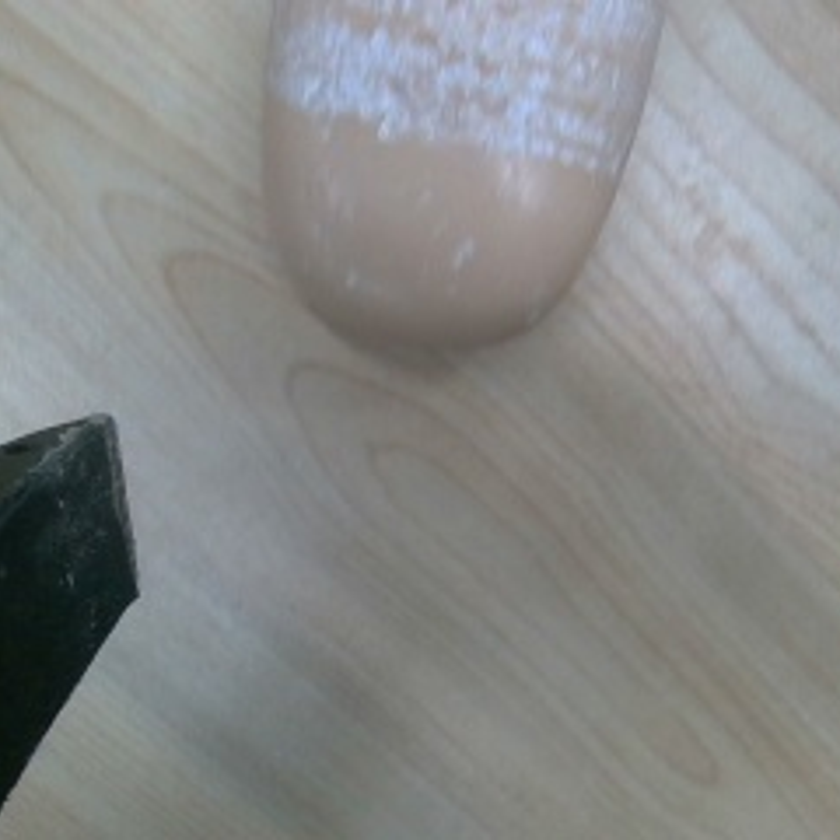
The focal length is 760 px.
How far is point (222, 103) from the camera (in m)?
0.13
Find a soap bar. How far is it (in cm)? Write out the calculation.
Position in the image: (460, 159)
Edges: (267, 173), (621, 173)
Span in the image = 621 − 267 = 354 px
Physical span ≈ 5.3 cm
Depth = focal length × physical span / span in the image = 760 × 5.3 / 354 = 11.4 cm
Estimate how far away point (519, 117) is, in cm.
10.4
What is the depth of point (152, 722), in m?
0.16
